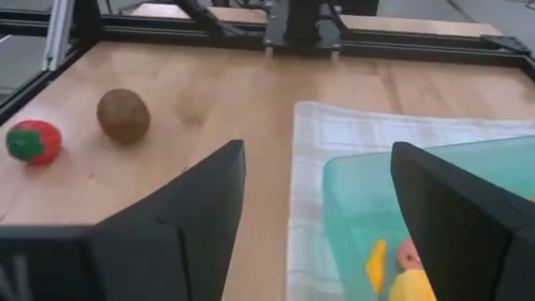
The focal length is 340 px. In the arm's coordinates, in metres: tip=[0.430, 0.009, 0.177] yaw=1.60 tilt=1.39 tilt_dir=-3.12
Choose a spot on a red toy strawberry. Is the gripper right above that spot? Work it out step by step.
Red toy strawberry: pixel (33, 136)
Going straight down, the gripper lands: below the picture
Gap right in the picture ≈ -0.246 m
Gap up in the picture ≈ 0.183 m
Picture right, in the arm's axes = (cos(yaw), sin(yaw)) = (cos(1.60), sin(1.60)) = (-0.029, 1.000)
Picture up, in the arm's axes = (-sin(yaw), cos(yaw)) = (-1.000, -0.029)
Move = gap right × picture right + gap up × picture up = -0.246 × (-0.029, 1.000) + 0.183 × (-1.000, -0.029) = (-0.176, -0.251) m
Target = tip + move = (0.430, 0.009) + (-0.176, -0.251) = (0.254, -0.242) m
Distance to move = √((-0.176)² + (-0.251)²) = 0.307 m
Lined up (within 0.02 m)? 0.307 ≥ 0.02, so no
